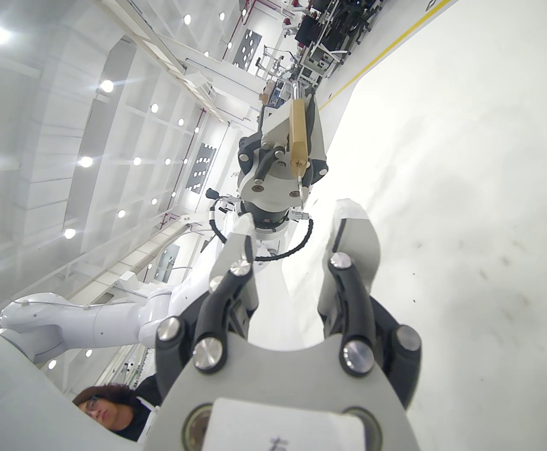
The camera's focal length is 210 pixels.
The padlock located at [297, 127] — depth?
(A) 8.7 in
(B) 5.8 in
B
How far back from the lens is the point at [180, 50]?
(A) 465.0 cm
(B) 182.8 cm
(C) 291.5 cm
A
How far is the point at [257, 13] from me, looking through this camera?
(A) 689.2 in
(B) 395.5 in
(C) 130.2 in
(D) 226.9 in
D
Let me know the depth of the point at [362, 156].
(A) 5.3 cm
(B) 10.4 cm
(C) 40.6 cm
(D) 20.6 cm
C
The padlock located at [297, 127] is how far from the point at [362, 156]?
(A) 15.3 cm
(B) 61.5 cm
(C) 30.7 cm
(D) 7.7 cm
C
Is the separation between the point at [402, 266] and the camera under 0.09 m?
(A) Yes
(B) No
B
